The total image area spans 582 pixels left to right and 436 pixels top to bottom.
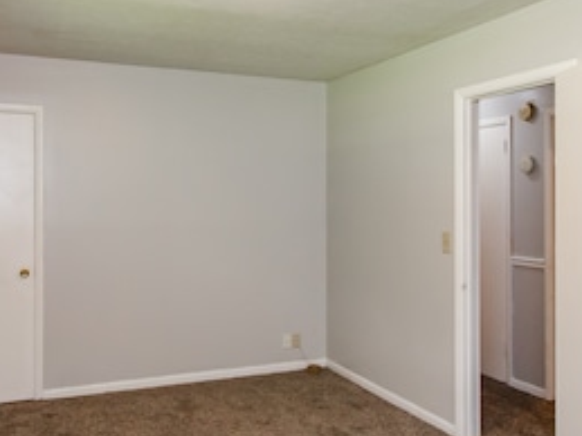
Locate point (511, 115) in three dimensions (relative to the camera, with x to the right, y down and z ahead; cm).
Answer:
(163, -77, 466)

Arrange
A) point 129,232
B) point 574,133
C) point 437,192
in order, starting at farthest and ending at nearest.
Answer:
1. point 129,232
2. point 437,192
3. point 574,133

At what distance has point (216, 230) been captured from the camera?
194 inches

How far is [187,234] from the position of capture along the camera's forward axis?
15.9ft

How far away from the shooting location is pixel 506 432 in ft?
12.5

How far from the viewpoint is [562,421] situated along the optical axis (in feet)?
9.62

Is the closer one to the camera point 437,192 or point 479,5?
point 479,5

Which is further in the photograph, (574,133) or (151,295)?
(151,295)

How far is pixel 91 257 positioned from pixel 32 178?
2.21 ft

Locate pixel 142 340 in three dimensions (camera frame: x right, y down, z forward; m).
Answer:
(-1.07, 0.87, 4.72)

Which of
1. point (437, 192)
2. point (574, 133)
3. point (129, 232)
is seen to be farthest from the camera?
point (129, 232)

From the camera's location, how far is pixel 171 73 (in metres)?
4.72

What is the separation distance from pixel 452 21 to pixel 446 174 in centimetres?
89

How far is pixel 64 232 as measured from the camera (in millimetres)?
4471

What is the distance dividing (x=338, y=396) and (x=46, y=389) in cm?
200

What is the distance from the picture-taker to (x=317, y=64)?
4.49 meters

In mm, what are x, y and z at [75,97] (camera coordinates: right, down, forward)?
(-1514, -855, 4464)

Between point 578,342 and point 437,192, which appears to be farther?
point 437,192

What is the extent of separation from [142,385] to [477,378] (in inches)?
93.2

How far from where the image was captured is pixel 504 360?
486 cm

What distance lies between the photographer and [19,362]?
4.41m

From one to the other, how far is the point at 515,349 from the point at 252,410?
2.01 metres

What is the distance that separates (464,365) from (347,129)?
2023mm
